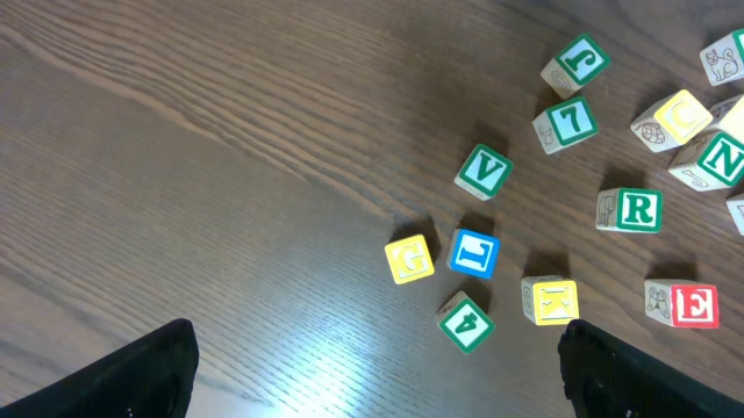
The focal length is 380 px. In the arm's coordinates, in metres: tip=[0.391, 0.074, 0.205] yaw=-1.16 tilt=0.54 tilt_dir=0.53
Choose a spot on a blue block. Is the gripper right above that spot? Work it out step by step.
Blue block: at (473, 251)
Going straight down, the gripper lands at: (390, 274)
Gap right in the image ≈ 0.060 m
Gap up in the image ≈ 0.018 m
Image right, in the arm's axes = (cos(yaw), sin(yaw)) = (cos(-1.16), sin(-1.16)) = (0.399, -0.917)
Image up, in the arm's axes = (-sin(yaw), cos(yaw)) = (0.917, 0.399)
Move = gap right · image right + gap up · image up = 0.060 · (0.399, -0.917) + 0.018 · (0.917, 0.399) = (0.040, -0.048) m
Target = tip + move = (0.391, 0.074) + (0.040, -0.048) = (0.431, 0.026) m
Length of the move = √(0.040² + (-0.048)²) = 0.062 m
Lined up (within 0.02 m)? 0.062 ≥ 0.02, so no
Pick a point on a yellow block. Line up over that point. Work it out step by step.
Yellow block: at (407, 251)
Going straight down, the gripper lands at: (390, 274)
Gap right in the image ≈ 0.013 m
Gap up in the image ≈ 0.017 m
Image right, in the arm's axes = (cos(yaw), sin(yaw)) = (cos(-1.16), sin(-1.16)) = (0.399, -0.917)
Image up, in the arm's axes = (-sin(yaw), cos(yaw)) = (0.917, 0.399)
Move = gap right · image right + gap up · image up = 0.013 · (0.399, -0.917) + 0.017 · (0.917, 0.399) = (0.021, -0.005) m
Target = tip + move = (0.391, 0.074) + (0.021, -0.005) = (0.412, 0.069) m
Length of the move = √(0.021² + (-0.005)²) = 0.022 m
Lined up already (within 0.02 m)? 0.022 ≥ 0.02, so no
